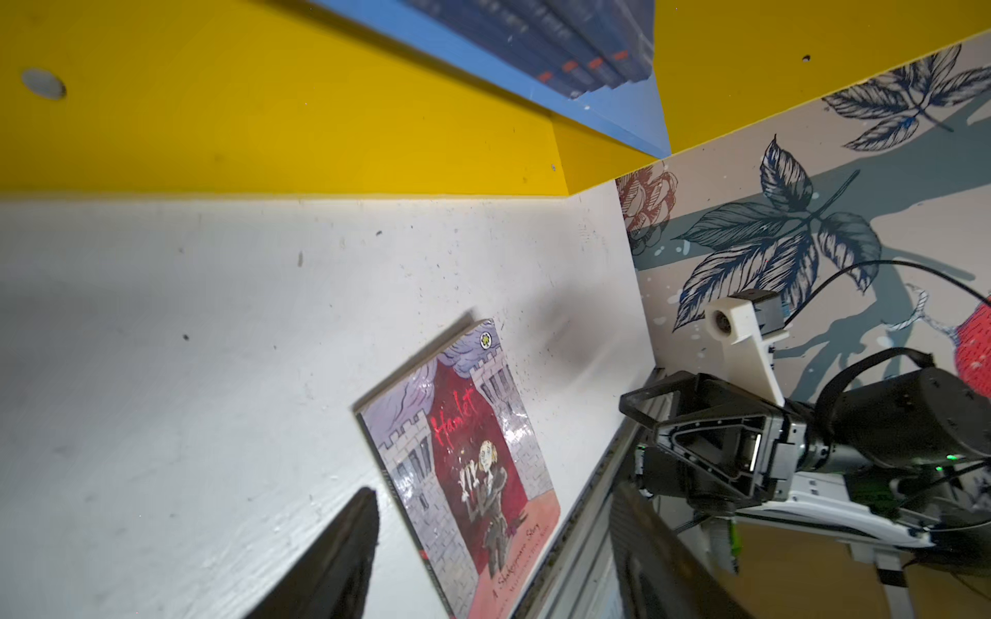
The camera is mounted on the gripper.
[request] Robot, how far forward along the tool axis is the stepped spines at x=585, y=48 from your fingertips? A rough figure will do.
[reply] The fingertips would come level with the stepped spines at x=585, y=48 after a forward move of 8 cm.
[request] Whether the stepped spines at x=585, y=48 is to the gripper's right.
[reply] yes
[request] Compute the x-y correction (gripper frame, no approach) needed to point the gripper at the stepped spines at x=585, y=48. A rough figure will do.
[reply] The alignment correction needed for the stepped spines at x=585, y=48 in the gripper frame is 3 cm to the right and 11 cm up.
